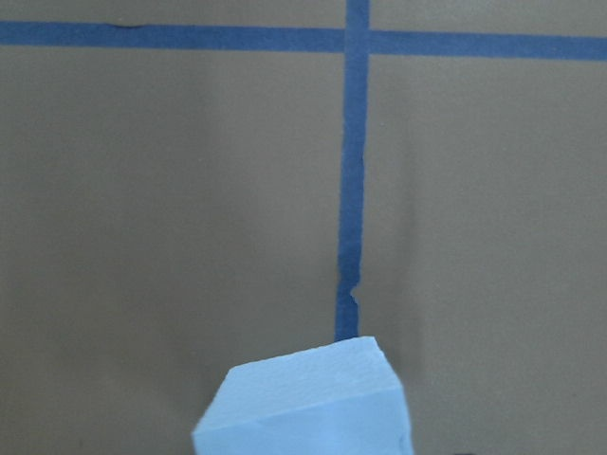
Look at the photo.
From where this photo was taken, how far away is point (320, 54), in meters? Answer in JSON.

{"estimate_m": 0.181}

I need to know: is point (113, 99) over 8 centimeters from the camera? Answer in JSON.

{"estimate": true}

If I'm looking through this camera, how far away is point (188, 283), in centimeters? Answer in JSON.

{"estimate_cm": 18.3}

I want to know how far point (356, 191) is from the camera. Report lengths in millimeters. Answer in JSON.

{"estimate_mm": 182}

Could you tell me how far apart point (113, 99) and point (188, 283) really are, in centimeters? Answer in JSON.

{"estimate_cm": 8.3}

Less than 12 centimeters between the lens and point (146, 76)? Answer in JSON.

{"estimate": false}

